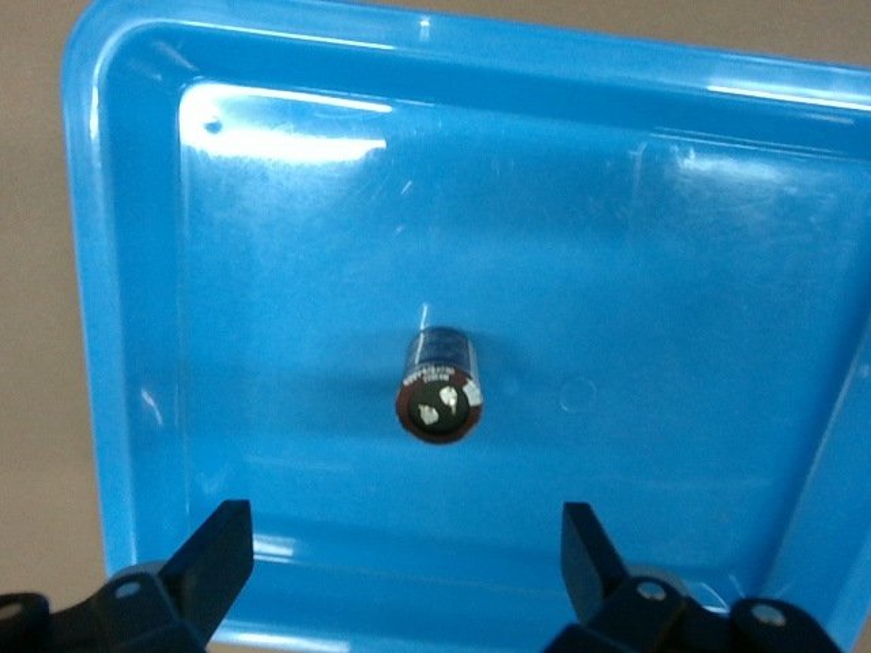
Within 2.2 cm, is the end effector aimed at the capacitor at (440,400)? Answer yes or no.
No.

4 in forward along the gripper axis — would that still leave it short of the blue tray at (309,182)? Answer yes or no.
No.

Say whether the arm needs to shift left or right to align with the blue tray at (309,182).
Left.

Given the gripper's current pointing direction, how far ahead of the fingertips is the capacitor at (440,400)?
Around 2.1 cm.

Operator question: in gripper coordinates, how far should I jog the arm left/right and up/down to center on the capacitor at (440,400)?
1.0 cm to the right, 3.7 cm up.

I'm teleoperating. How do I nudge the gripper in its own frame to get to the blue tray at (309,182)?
4.0 cm to the left, 11.6 cm up, 5.1 cm forward.

